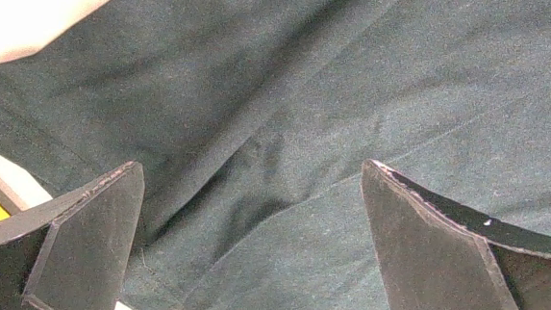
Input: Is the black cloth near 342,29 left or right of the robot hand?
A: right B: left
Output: A
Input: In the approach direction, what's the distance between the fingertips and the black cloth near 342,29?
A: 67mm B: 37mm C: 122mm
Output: A
